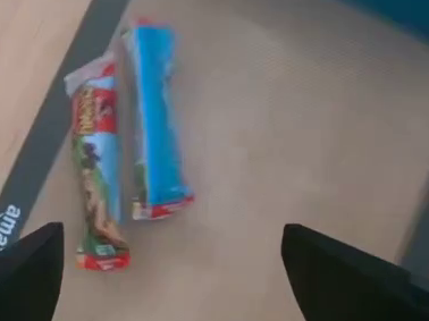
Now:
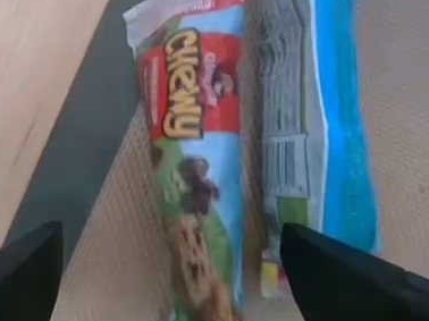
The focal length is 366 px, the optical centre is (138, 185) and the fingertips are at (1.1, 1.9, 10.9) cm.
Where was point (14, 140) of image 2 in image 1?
[7, 139]
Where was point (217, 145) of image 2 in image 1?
[100, 138]
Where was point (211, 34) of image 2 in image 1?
[100, 88]
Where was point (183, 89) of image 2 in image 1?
[85, 113]
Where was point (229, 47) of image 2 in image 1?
[108, 94]
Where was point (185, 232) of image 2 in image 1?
[85, 177]
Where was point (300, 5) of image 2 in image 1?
[136, 74]
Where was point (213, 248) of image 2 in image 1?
[96, 183]
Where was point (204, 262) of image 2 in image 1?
[91, 190]
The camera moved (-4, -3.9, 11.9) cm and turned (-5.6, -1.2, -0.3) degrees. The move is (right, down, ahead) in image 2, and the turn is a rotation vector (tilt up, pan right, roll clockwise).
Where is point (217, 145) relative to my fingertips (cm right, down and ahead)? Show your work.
In image 1: (100, 138)
Lens distortion: small
Without the rotation = (100, 138) rotated by (5.6, 1.2, 0.3) degrees = (107, 101)
Shift in x = 107 - 217 = -110 px
Pixels from centre = 107 - 138 = -31 px
Depth = (focal length * move right - pixels from centre * move ahead) / shift = (366 * (-4) - (-31) * 11.9) / (-110) = (-1464 - (-368.9)) / (-110) = -1095.1 / (-110) = 10.0 cm
Right of the camera = (x - centre x) * depth / focal length = (217 - 138) * 10.0 / 366 = 2.2 cm
Down from the camera = (y - centre y) * depth / focal length = (145 - 185) * 10.0 / 366 = -1.1 cm
From the fingertips = (right, down, depth) - fingertips = (2.2, -1.1, 10.0) - (1.1, 1.9, 10.9) = (1.1, -3.0, -0.9) cm
Between the fingers? no
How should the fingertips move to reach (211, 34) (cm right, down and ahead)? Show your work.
In image 1: (100, 88)
Lens distortion: small
Without the rotation = (100, 88) rotated by (5.6, 1.2, 0.3) degrees = (107, 49)
Shift in x = 107 - 211 = -104 px
Pixels from centre = 107 - 138 = -31 px
Depth = (focal length * move right - pixels from centre * move ahead) / shift = (366 * (-4) - (-31) * 11.9) / (-104) = (-1464 - (-368.9)) / (-104) = -1095.1 / (-104) = 10.5 cm
Right of the camera = (x - centre x) * depth / focal length = (211 - 138) * 10.5 / 366 = 2.1 cm
Down from the camera = (y - centre y) * depth / focal length = (34 - 185) * 10.5 / 366 = -4.3 cm
From the fingertips = (right, down, depth) - fingertips = (2.1, -4.3, 10.5) - (1.1, 1.9, 10.9) = (1.0, -6.2, -0.4) cm
Between the fingers? no
